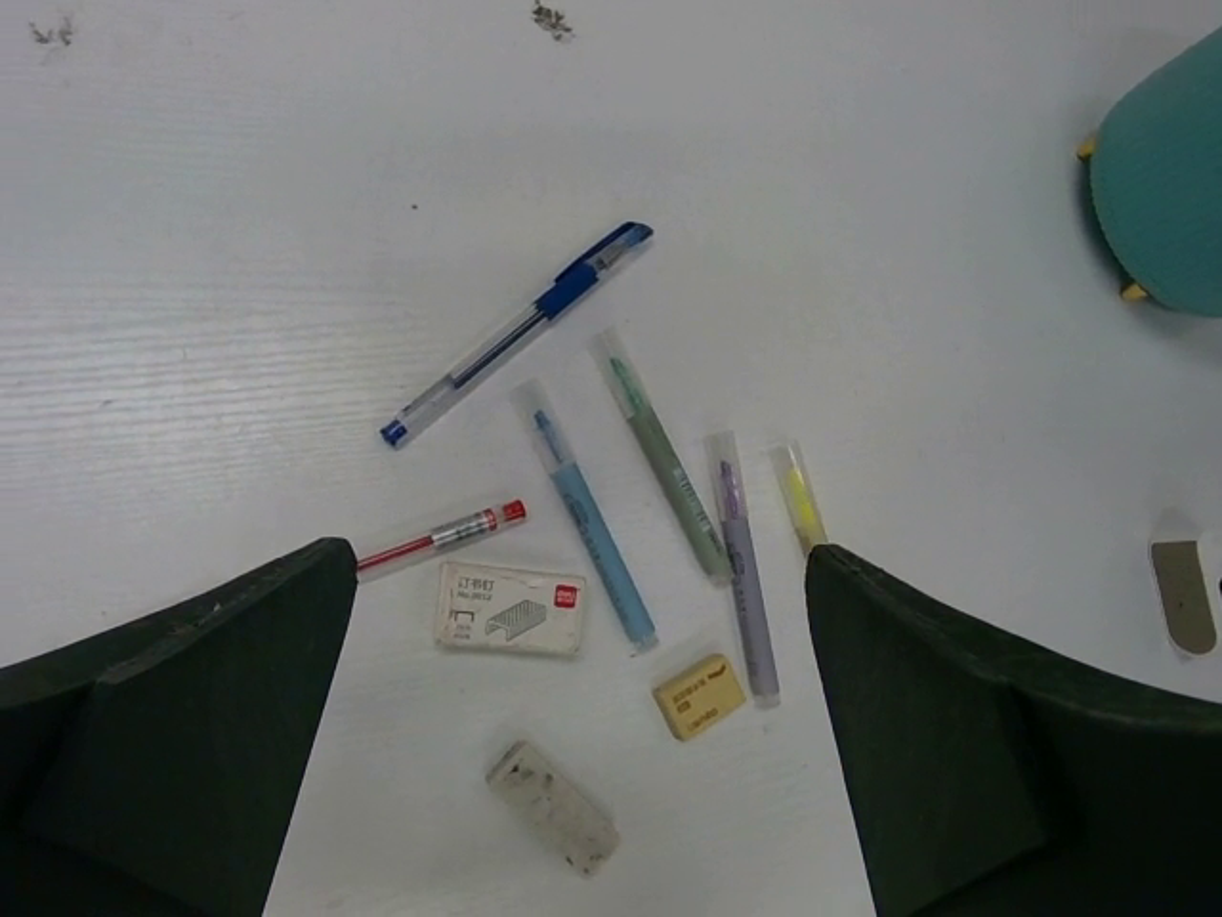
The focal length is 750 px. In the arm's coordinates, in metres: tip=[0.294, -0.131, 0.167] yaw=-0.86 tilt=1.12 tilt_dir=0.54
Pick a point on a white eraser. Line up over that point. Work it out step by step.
White eraser: at (506, 610)
Going straight down, the gripper lands at: (468, 589)
Error right in the image ≈ 0.014 m
Error up in the image ≈ -0.008 m
Image right, in the arm's axes = (cos(yaw), sin(yaw)) = (cos(-0.86), sin(-0.86)) = (0.652, -0.758)
Image up, in the arm's axes = (-sin(yaw), cos(yaw)) = (0.758, 0.652)
Move = error right × image right + error up × image up = 0.014 × (0.652, -0.758) + (-0.008) × (0.758, 0.652) = (0.003, -0.016) m
Goal = tip + move = (0.294, -0.131) + (0.003, -0.016) = (0.297, -0.147) m
Length of the move = √(0.003² + (-0.016)²) = 0.016 m
Already lined up (within 0.02 m)? 0.016 < 0.02, so yes
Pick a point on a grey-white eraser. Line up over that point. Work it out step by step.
Grey-white eraser: at (537, 791)
Going straight down, the gripper lands at: (468, 589)
Error right in the image ≈ 0.029 m
Error up in the image ≈ -0.074 m
Image right, in the arm's axes = (cos(yaw), sin(yaw)) = (cos(-0.86), sin(-0.86)) = (0.652, -0.758)
Image up, in the arm's axes = (-sin(yaw), cos(yaw)) = (0.758, 0.652)
Move = error right × image right + error up × image up = 0.029 × (0.652, -0.758) + (-0.074) × (0.758, 0.652) = (-0.037, -0.070) m
Goal = tip + move = (0.294, -0.131) + (-0.037, -0.070) = (0.257, -0.201) m
Length of the move = √((-0.037)² + (-0.070)²) = 0.079 m
Already lined up (within 0.02 m)? 0.079 ≥ 0.02, so no
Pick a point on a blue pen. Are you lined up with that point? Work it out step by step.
Blue pen: at (575, 281)
Going straight down, the gripper lands at: (468, 589)
Error right in the image ≈ 0.040 m
Error up in the image ≈ 0.129 m
Image right, in the arm's axes = (cos(yaw), sin(yaw)) = (cos(-0.86), sin(-0.86)) = (0.652, -0.758)
Image up, in the arm's axes = (-sin(yaw), cos(yaw)) = (0.758, 0.652)
Move = error right × image right + error up × image up = 0.040 × (0.652, -0.758) + 0.129 × (0.758, 0.652) = (0.124, 0.054) m
Goal = tip + move = (0.294, -0.131) + (0.124, 0.054) = (0.418, -0.077) m
Length of the move = √(0.124² + 0.054²) = 0.135 m
Lined up (within 0.02 m)? 0.135 ≥ 0.02, so no
